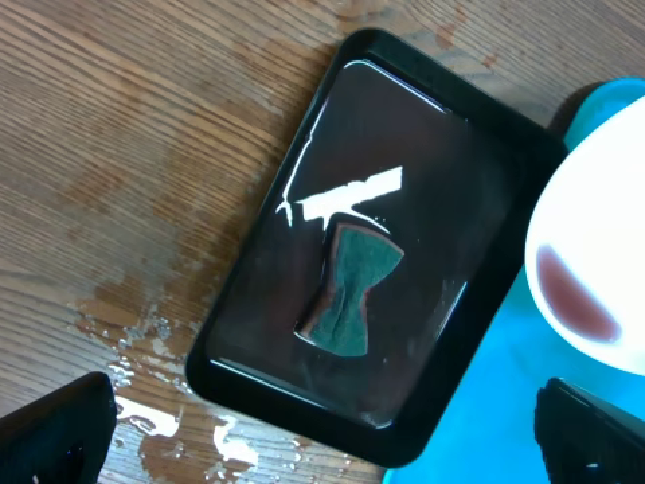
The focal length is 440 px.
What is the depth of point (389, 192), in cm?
33.2
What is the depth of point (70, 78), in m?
0.289
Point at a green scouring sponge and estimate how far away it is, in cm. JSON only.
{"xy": [366, 256], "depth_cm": 30.8}
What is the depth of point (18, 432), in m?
0.067
